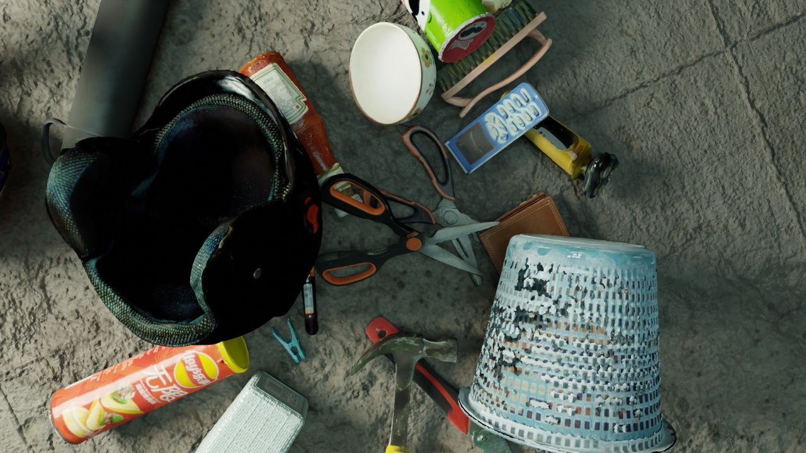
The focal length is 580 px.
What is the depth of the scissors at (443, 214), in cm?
71.5
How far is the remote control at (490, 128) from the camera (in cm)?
68.5
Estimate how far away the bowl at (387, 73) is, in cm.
67.1
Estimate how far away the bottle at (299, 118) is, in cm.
67.9
